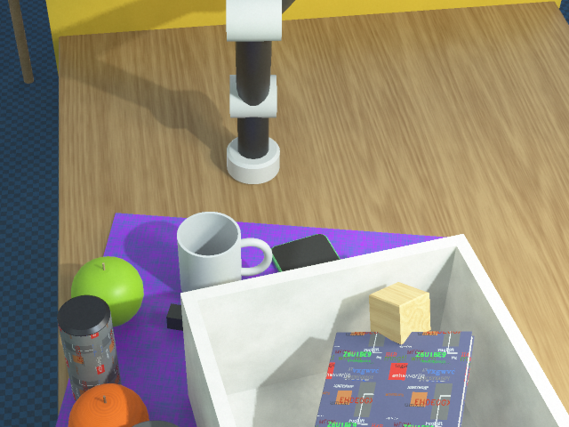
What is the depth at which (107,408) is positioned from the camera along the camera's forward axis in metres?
1.031

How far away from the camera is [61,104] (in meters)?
1.487

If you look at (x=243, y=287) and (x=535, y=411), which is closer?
(x=535, y=411)

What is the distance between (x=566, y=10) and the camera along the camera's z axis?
10.702ft

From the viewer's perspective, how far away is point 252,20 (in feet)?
3.569

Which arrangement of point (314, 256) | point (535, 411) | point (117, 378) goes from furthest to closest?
point (314, 256) > point (117, 378) > point (535, 411)

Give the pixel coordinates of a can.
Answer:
[88,343]

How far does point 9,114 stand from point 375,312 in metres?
2.035

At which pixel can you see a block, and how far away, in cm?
[174,318], 118.4 cm

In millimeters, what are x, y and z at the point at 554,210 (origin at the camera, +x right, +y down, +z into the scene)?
(351, -4, 1353)

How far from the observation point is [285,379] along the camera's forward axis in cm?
114.4

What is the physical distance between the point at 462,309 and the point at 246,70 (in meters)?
0.368

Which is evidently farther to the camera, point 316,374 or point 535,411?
point 316,374

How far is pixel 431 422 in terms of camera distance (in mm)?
955

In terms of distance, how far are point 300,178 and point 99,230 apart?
0.275 metres

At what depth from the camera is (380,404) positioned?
38.95 inches

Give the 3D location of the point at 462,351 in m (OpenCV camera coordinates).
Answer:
(0.169, 0.131, 0.988)

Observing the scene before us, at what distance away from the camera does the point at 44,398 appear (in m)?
2.194

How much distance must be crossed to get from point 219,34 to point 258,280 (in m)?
0.685
